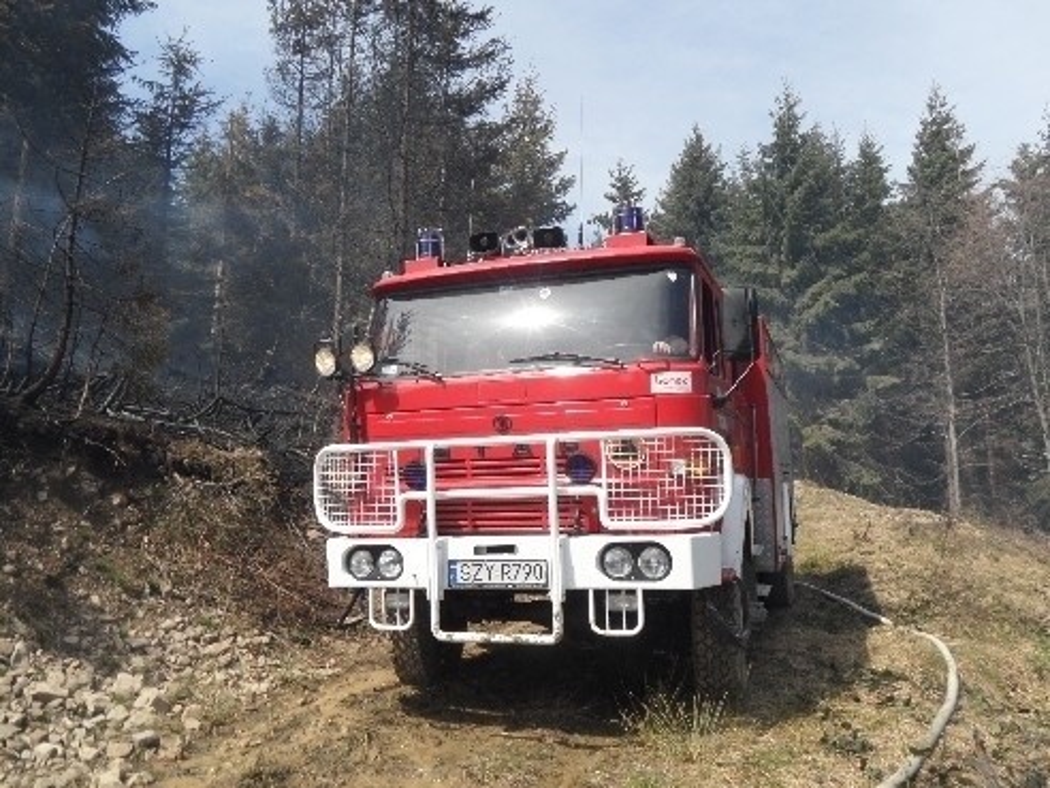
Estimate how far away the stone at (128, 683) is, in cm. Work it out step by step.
Endpoints: (109, 687), (142, 687)
True span ~ 22.0 cm
Apparent span = 142 - 109 = 33 px
Focal length ~ 930 px
Depth = focal length * true span / apparent span = 930 * 22.0 / 33 = 620.0 cm
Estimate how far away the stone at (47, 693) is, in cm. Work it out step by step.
Endpoints: (25, 687), (67, 698)
True span ~ 26.9 cm
Apparent span = sqrt((67 - 25)**2 + (698 - 687)**2) = 43 px
Depth = focal length * true span / apparent span = 930 * 26.9 / 43 = 581.8 cm
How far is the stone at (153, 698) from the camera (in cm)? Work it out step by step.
Endpoints: (133, 702), (169, 706)
True span ~ 23.1 cm
Apparent span = sqrt((169 - 133)**2 + (706 - 702)**2) = 36 px
Depth = focal length * true span / apparent span = 930 * 23.1 / 36 = 596.8 cm
